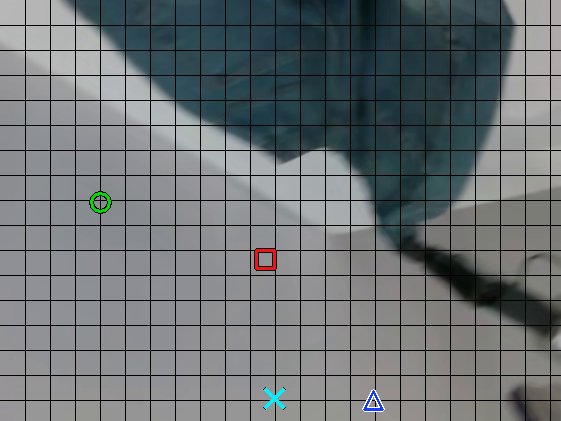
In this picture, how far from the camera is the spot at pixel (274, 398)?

Its depth is about 64.9 centimeters.

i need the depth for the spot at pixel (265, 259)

The spot at pixel (265, 259) sits about 70.8 centimeters away.

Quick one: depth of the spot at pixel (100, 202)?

Depth: 51.2 centimeters.

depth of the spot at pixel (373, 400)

I'd say 82.6 centimeters.

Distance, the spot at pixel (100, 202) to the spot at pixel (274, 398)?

~28.8 centimeters

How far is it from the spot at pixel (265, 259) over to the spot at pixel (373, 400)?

27.0 centimeters

